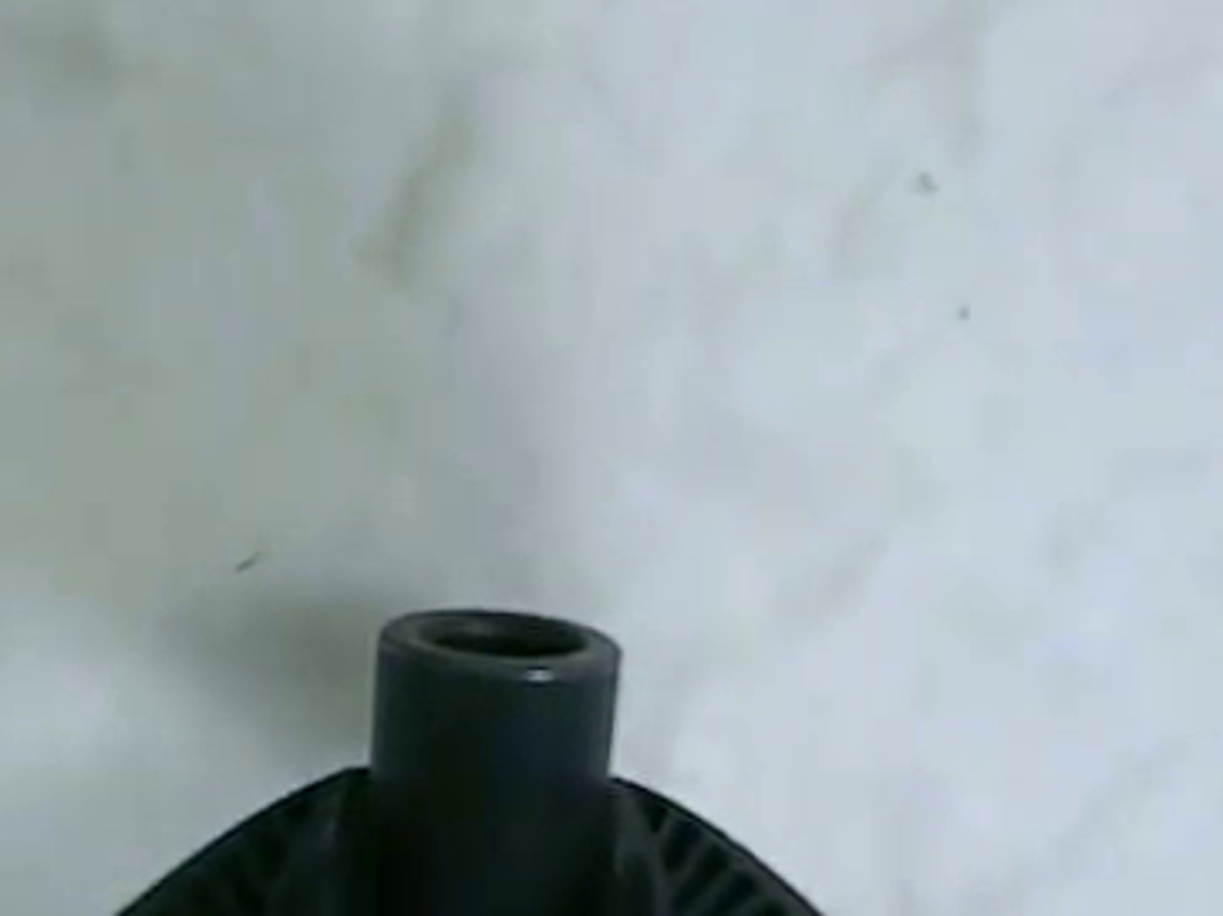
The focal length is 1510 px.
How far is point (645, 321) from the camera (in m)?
0.132
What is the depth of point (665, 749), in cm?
14.5
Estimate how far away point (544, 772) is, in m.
0.117
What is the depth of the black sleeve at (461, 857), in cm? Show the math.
Physical span ≈ 2.0 cm
Endpoints: (368, 851), (610, 869)
Apparent span = sqrt((610 - 368)^2 + (869 - 851)^2) = 243 px
Depth = focal length * physical span / apparent span = 1510 * 2.0 / 243 = 12.4 cm
